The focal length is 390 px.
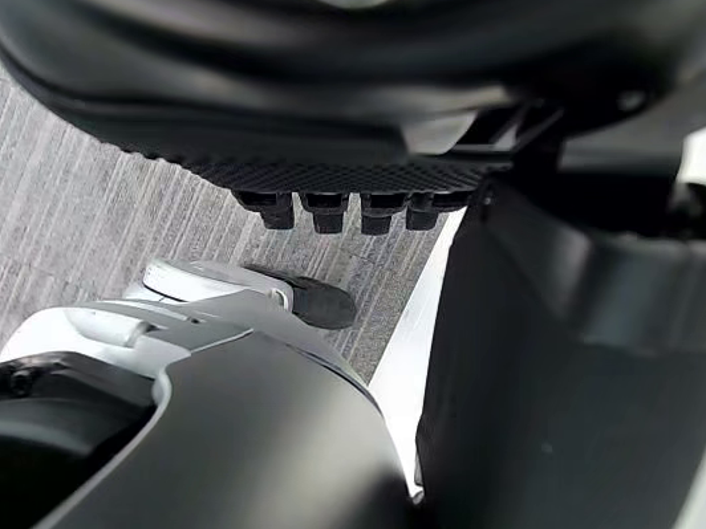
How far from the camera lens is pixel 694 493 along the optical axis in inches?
5.73

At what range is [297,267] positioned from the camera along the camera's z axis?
594 millimetres

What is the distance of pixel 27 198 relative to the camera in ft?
1.83

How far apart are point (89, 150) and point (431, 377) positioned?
0.64 meters

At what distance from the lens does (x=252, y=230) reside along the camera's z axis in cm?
58.2

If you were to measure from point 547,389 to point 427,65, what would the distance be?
4.0 cm

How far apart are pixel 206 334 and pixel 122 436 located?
29 millimetres

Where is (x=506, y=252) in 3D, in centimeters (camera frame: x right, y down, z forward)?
(2.0, -0.1, 5.1)

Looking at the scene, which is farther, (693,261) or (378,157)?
(378,157)

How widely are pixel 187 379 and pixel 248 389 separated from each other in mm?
11

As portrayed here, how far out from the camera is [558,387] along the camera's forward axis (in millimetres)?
46

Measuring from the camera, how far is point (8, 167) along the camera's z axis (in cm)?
55.3

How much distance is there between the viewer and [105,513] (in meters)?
0.05

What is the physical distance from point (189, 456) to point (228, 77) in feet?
0.17

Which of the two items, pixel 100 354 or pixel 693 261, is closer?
pixel 693 261

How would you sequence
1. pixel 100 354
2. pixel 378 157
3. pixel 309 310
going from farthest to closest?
pixel 309 310 → pixel 100 354 → pixel 378 157

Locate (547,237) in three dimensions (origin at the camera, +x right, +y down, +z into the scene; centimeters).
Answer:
(2.2, -0.3, 4.6)

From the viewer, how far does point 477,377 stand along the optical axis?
0.06 meters

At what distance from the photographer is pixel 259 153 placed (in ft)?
0.20

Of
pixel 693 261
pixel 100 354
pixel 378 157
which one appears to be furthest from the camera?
pixel 100 354

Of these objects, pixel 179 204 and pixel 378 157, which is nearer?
pixel 378 157

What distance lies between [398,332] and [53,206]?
533 millimetres

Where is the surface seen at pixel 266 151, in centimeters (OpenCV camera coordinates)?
(-1.3, -1.7, 6.2)
